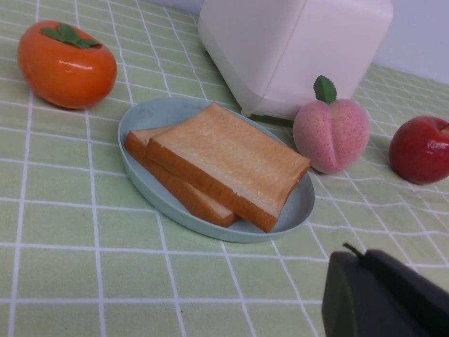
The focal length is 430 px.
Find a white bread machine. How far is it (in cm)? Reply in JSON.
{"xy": [292, 48], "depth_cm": 43.9}
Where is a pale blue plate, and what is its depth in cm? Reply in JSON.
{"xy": [148, 115], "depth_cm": 41.5}
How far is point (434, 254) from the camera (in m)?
0.445
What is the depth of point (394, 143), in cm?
53.8
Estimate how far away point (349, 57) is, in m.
0.457
